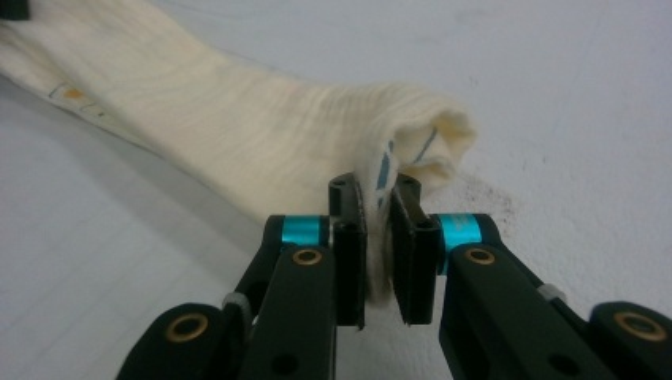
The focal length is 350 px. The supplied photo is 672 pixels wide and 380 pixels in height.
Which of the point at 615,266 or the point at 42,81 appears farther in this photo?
the point at 42,81

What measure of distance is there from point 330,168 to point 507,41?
0.156m

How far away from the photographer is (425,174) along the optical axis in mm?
135

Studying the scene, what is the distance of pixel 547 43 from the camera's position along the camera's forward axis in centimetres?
20.9

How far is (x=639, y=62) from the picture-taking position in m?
0.189

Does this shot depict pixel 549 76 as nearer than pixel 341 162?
No

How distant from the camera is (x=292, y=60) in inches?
8.82

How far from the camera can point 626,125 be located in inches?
6.34

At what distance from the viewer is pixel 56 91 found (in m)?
0.201

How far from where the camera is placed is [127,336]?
0.122 m

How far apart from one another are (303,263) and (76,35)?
0.224 metres

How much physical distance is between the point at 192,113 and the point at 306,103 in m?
0.060

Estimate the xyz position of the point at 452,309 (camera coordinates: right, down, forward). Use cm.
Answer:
(2.4, 2.5, 7.1)

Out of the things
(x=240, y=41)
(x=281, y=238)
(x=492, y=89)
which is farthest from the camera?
(x=240, y=41)

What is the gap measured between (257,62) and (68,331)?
176mm

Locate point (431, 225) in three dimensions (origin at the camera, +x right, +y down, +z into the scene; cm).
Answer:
(2.2, 0.8, 7.8)

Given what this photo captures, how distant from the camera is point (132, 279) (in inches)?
5.36
